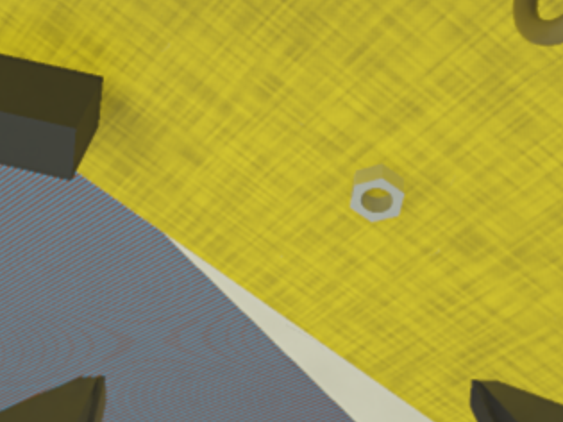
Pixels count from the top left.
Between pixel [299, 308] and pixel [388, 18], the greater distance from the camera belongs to pixel [299, 308].
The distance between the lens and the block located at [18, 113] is 43 centimetres.
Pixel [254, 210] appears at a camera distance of 51 centimetres.
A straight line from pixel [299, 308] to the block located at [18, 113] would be 22 centimetres long.
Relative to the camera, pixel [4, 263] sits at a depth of 177 centimetres.
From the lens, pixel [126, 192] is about 51 centimetres away.
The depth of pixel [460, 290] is 53 centimetres.
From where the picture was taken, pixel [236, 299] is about 56 centimetres away.
